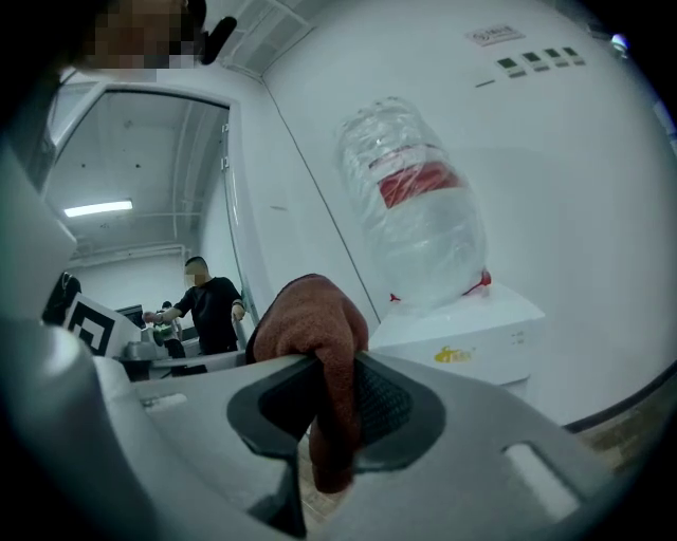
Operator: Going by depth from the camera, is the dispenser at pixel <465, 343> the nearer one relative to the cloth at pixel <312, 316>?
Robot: nope
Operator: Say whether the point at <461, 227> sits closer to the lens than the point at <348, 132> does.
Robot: yep
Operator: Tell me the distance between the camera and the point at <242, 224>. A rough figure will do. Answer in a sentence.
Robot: The depth of the point at <242, 224> is 60 cm.
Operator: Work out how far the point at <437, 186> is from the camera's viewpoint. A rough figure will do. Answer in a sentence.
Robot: By my estimate, the point at <437, 186> is 21 cm from the camera.
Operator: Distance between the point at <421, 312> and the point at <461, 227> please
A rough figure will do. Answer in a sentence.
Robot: As the crow flies, the point at <421, 312> to the point at <461, 227> is 17 cm.
